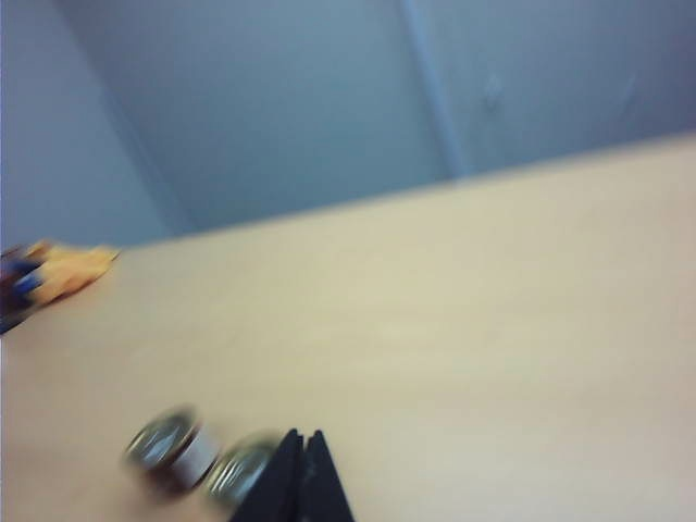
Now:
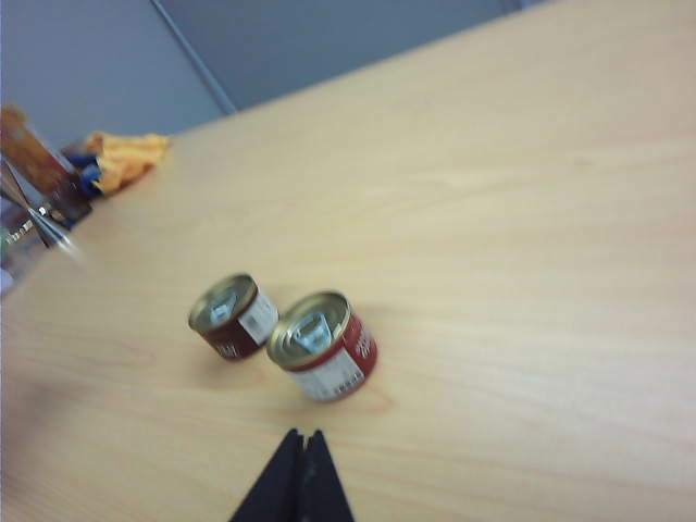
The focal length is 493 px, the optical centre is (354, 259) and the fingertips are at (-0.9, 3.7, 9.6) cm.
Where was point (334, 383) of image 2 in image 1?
out of view
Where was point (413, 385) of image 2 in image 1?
out of view
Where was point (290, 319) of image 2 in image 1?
[233, 460]
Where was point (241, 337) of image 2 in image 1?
[178, 475]
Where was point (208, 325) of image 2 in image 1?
[145, 462]
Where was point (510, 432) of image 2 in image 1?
out of view
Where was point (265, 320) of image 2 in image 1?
[204, 458]
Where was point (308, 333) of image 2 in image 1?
[249, 476]
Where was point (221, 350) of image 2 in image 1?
[154, 488]
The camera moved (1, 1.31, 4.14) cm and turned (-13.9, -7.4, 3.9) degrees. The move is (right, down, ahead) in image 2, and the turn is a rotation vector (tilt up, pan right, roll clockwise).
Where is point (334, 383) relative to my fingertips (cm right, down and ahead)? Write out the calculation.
Match in image 1: out of view, so can't triangulate
Depth by eye ≈ 27.2 cm
Right of the camera = (x - centre x) · depth / focal length = (334 - 354) · 27.2 / 493 = -1.1 cm
Down from the camera = (y - centre y) · depth / focal length = (383 - 259) · 27.2 / 493 = 6.8 cm
From the fingertips = (right, down, depth) - fingertips = (-1.1, 6.8, 27.2) - (-0.9, 3.7, 9.6) = (-0.2, 3.1, 17.6) cm
Would closing now pinch that exact spot? no
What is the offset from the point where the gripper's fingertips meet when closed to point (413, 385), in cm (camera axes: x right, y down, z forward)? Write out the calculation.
Match in image 1: out of view, so can't triangulate
Depth by eye ≈ 26.2 cm
Right of the camera = (x - centre x) · depth / focal length = (413 - 354) · 26.2 / 493 = 3.1 cm
Down from the camera = (y - centre y) · depth / focal length = (385 - 259) · 26.2 / 493 = 6.7 cm
From the fingertips = (right, down, depth) - fingertips = (3.1, 6.7, 26.2) - (-0.9, 3.7, 9.6) = (4.0, 3.0, 16.6) cm
Would closing now pinch that exact spot? no
